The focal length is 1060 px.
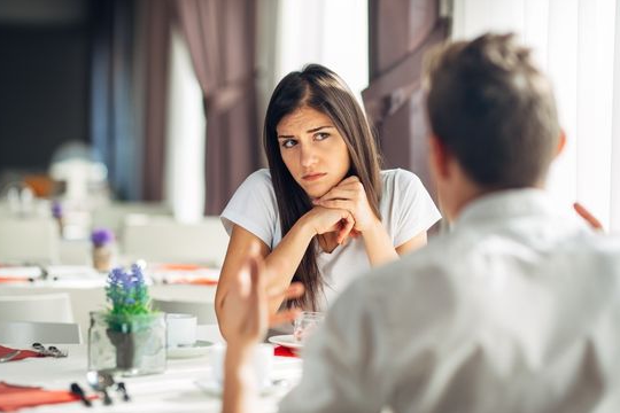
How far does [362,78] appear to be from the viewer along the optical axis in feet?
16.2

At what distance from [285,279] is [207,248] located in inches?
104

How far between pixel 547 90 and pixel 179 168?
24.9 ft

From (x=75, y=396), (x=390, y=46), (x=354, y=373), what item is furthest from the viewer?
(x=390, y=46)

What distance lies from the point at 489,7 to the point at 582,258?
8.07 ft

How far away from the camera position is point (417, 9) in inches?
154

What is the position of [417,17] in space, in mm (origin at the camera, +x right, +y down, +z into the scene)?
(395, -694, 3905)

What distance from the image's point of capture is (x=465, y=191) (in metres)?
1.31

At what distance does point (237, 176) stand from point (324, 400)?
5.56 m

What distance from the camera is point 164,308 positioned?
9.61 feet

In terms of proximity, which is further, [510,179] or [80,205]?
[80,205]

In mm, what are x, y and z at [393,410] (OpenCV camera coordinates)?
(97, 239, 1243)

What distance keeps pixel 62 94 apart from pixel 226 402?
12.3m

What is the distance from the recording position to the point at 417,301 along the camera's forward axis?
1.20 meters

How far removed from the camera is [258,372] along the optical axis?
1764mm

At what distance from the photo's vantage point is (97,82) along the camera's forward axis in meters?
12.8

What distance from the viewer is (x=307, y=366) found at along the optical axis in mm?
1256

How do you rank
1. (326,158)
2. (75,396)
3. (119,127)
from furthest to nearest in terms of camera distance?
1. (119,127)
2. (326,158)
3. (75,396)

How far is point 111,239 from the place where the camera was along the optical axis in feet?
13.5

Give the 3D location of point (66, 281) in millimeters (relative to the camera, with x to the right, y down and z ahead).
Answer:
(-864, 266, 3746)

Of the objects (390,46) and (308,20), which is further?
(308,20)

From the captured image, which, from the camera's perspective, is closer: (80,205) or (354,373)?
(354,373)

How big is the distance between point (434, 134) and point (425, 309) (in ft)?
0.78
